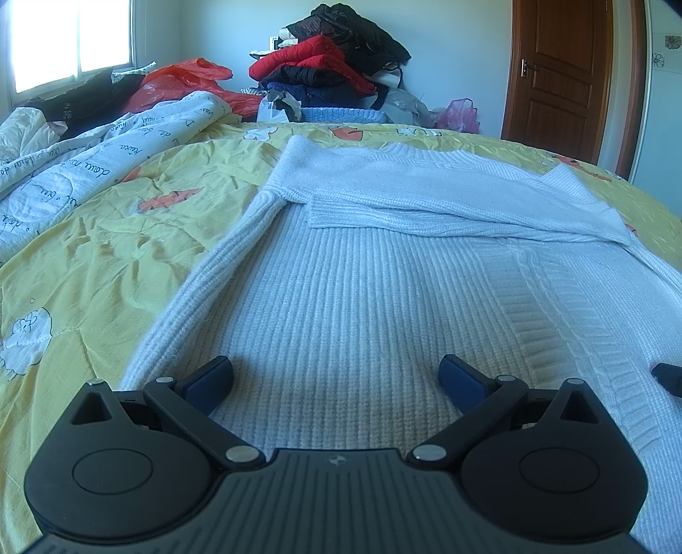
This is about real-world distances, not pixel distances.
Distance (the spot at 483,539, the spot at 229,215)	0.281 metres
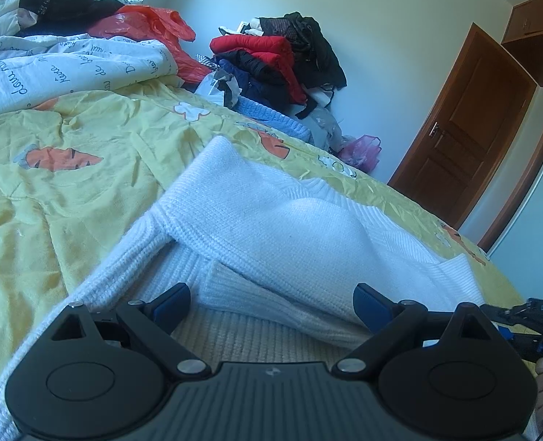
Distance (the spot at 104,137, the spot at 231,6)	2.383 metres
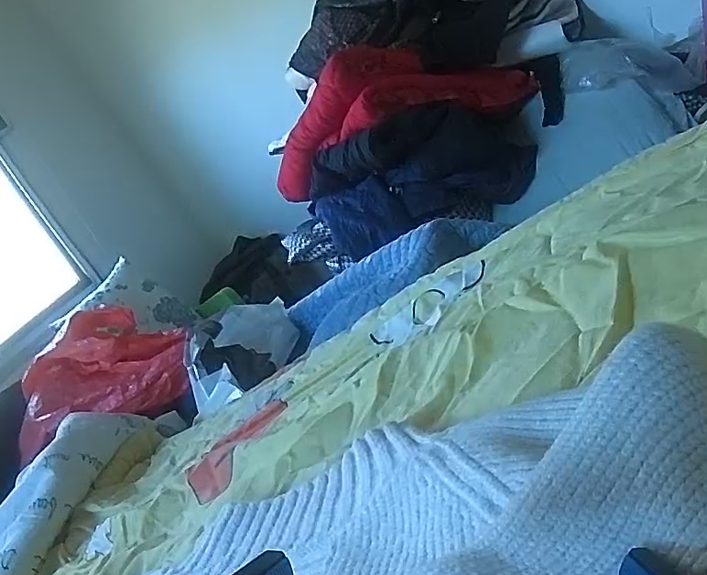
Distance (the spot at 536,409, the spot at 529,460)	0.036 metres
